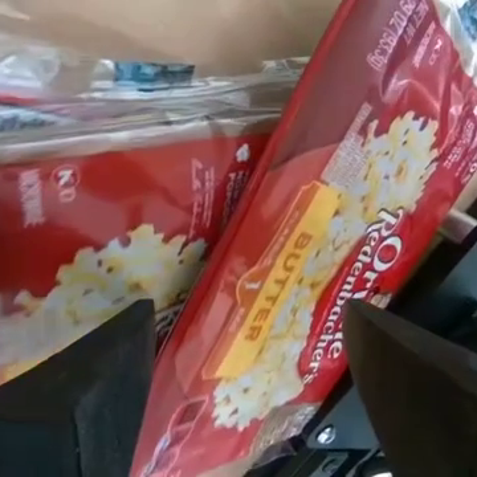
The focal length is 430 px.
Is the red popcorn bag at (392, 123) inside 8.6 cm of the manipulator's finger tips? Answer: yes
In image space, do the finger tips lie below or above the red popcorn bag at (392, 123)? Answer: below
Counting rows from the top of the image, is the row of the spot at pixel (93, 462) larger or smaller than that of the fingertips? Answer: larger
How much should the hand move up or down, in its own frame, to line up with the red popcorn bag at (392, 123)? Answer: 4.5 cm up
